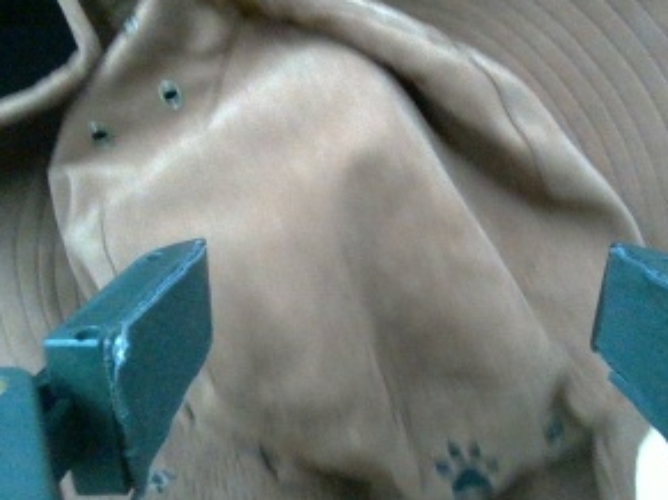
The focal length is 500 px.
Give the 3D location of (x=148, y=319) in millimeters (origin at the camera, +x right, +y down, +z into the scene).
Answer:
(-27, 10, 73)

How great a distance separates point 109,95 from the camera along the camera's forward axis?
199mm

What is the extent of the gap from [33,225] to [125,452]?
0.604ft

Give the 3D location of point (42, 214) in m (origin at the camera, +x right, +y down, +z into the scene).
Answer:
(-0.125, -0.015, 0.219)

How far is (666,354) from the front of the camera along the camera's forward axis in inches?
2.97

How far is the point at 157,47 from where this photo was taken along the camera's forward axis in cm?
19.5

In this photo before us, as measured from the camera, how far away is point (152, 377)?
7.6 centimetres

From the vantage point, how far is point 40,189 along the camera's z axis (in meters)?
0.22

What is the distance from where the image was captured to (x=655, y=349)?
3.07 inches

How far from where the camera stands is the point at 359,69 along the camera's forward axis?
0.580 ft

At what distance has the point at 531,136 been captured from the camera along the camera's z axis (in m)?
0.17

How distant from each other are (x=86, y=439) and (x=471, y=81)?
0.520 feet

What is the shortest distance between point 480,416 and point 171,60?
0.18 metres
